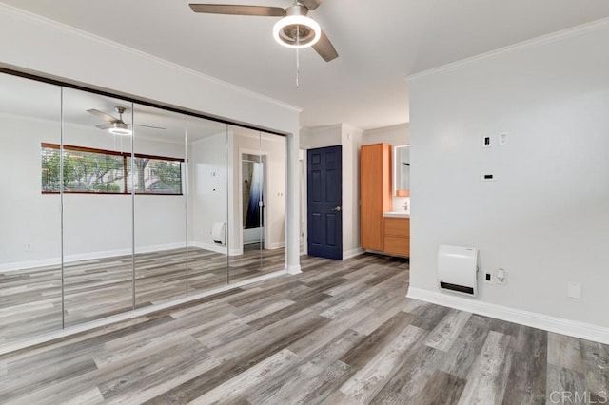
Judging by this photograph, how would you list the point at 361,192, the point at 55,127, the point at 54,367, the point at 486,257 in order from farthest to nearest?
the point at 361,192 → the point at 486,257 → the point at 55,127 → the point at 54,367

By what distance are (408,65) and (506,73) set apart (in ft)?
3.10

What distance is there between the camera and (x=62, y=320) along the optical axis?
94.8 inches

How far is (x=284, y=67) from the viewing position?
118 inches

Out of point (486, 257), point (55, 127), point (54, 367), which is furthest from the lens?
point (486, 257)

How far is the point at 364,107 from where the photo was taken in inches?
171

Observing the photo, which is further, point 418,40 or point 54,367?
point 418,40

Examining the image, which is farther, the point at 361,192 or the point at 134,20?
the point at 361,192

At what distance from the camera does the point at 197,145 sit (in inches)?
130

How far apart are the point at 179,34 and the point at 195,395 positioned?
2801 mm

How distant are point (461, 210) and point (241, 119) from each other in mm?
2903

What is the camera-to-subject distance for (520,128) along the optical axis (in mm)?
2629

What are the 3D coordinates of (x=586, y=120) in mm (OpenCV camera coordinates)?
(2460, -718, 2350)

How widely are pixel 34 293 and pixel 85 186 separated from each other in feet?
3.31

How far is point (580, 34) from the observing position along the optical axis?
2.35 meters

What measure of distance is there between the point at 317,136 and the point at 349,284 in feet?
10.6

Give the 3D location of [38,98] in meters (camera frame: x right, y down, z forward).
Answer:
(-2.25, -0.88, 2.28)

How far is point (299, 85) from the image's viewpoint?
3.43 m

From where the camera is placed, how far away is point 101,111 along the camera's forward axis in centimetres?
259

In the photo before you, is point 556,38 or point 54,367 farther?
point 556,38

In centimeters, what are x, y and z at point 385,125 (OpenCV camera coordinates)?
(166, -156, 550)

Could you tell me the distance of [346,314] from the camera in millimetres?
2822

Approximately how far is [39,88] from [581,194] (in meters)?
4.75
